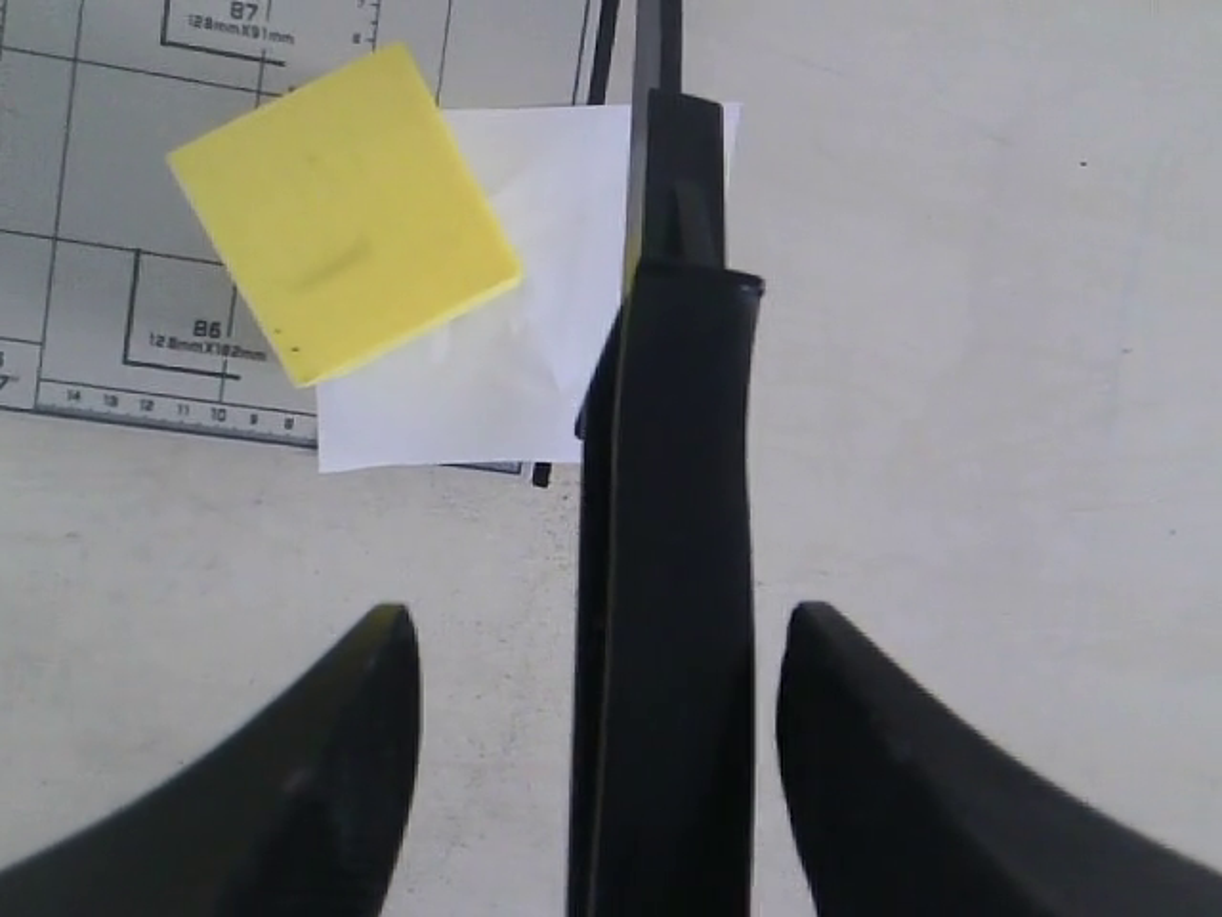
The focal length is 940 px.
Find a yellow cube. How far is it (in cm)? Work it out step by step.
Pixel: (346, 213)
Endpoints: (284, 96), (409, 339)
Size in the image = √((409 - 284)² + (339 - 96)²) = 273 px
Physical size ≈ 6.2 cm
Depth = focal length × physical size / size in the image = 940 × 6.2 / 273 = 21.3 cm
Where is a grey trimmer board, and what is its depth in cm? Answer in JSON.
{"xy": [115, 230], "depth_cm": 27.3}
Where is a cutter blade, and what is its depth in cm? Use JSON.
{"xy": [669, 575], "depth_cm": 10.8}
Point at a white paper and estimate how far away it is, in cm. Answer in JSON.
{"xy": [518, 365], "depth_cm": 28.3}
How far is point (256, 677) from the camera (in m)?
0.326
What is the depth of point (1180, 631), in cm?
36.1
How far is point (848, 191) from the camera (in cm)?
33.3
